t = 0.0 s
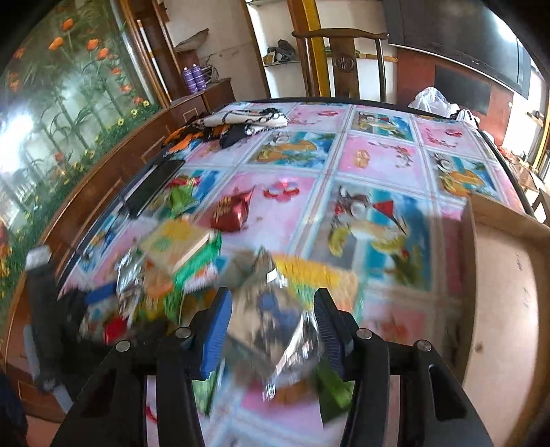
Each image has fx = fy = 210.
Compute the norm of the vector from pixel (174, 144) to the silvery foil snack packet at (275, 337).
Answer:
approx. 51.8 cm
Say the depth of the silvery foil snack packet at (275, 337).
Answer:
approx. 13.2 cm
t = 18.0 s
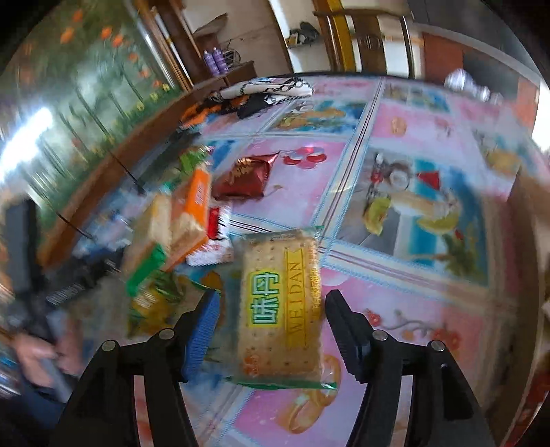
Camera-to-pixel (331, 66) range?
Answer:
approx. 97.5 cm
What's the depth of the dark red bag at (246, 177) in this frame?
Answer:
approx. 17.4 cm
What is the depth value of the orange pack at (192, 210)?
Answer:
approx. 15.4 cm
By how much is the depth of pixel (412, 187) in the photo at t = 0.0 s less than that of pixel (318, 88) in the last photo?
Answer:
11.6 cm
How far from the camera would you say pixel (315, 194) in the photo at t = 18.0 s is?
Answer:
approx. 17.7 cm
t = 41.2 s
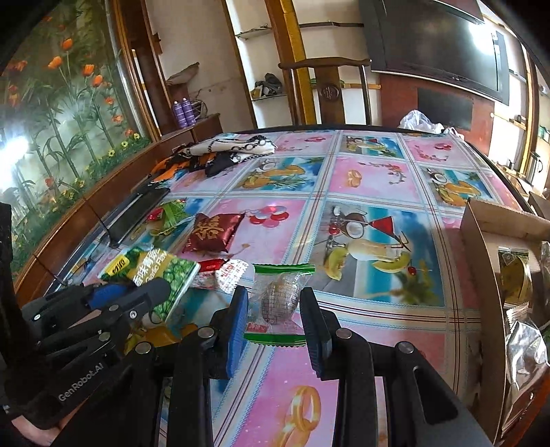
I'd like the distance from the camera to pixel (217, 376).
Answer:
approx. 6.5 cm
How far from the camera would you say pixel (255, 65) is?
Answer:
approx. 111.2 cm
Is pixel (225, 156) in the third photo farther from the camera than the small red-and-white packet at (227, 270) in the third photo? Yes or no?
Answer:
yes
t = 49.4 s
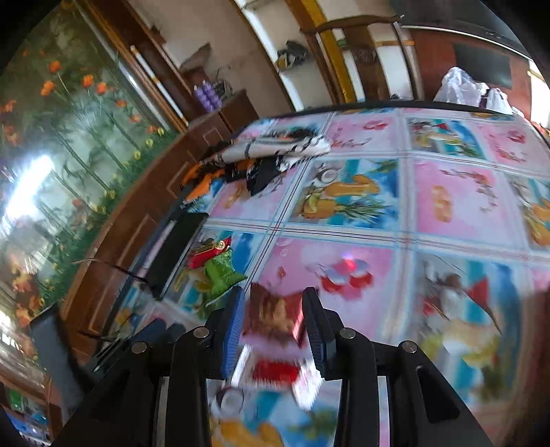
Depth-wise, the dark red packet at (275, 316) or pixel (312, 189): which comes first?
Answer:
the dark red packet at (275, 316)
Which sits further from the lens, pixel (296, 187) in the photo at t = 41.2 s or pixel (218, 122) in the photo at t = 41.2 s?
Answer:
pixel (218, 122) in the photo at t = 41.2 s
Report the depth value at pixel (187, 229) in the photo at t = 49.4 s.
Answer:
approx. 32.8 cm
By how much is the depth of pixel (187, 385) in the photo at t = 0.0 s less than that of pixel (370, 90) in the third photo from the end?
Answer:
24.1 cm
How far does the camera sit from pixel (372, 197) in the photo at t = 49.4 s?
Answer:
approx. 21.8 cm
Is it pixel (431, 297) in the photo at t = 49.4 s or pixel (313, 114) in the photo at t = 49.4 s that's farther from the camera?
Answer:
pixel (313, 114) in the photo at t = 49.4 s
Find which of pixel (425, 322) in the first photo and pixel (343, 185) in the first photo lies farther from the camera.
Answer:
pixel (343, 185) in the first photo
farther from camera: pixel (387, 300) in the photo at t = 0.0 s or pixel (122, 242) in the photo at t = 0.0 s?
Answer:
pixel (122, 242) in the photo at t = 0.0 s
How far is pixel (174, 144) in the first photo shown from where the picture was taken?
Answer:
approx. 46.5 cm
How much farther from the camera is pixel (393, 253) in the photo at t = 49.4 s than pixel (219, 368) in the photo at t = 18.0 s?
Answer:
5.3 cm
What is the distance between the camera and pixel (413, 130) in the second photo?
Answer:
approx. 19.4 cm
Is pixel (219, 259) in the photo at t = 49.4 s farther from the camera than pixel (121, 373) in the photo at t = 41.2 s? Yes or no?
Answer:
yes
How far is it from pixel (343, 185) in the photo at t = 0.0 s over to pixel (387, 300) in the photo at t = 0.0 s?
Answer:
approx. 15.5 cm
